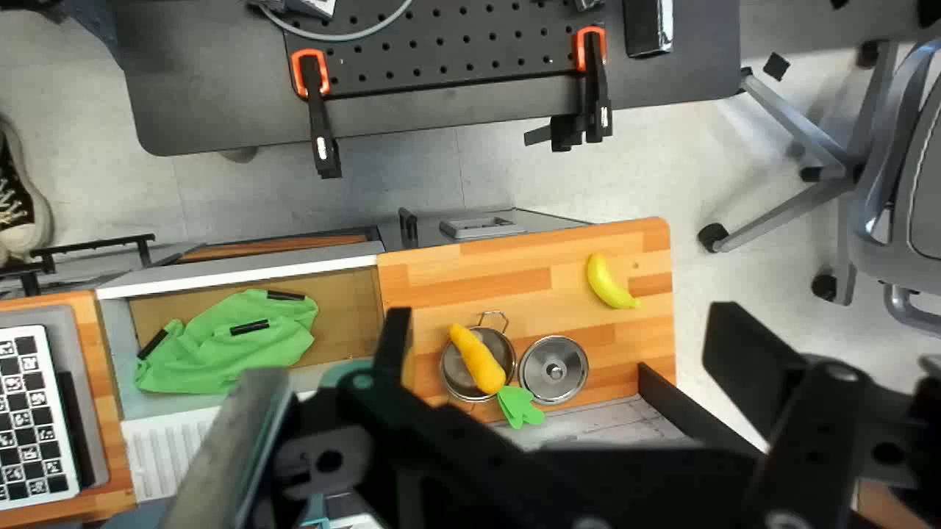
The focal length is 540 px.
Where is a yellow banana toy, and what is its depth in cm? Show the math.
Position in the image: (612, 292)
Endpoints: (588, 260), (625, 308)
Size in pixels = √((625 − 588)² + (308 − 260)²) = 61 px
Physical size ≈ 8.1 cm
Depth = focal length × physical size / size in pixels = 540 × 8.1 / 61 = 71.7 cm
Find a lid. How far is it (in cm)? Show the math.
Position in the image: (553, 366)
Endpoints: (530, 390), (579, 346)
Size in pixels = √((579 − 530)² + (390 − 346)²) = 66 px
Physical size ≈ 8.9 cm
Depth = focal length × physical size / size in pixels = 540 × 8.9 / 66 = 72.8 cm
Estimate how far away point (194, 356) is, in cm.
71.7
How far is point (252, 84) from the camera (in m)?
0.488
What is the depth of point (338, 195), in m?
1.214
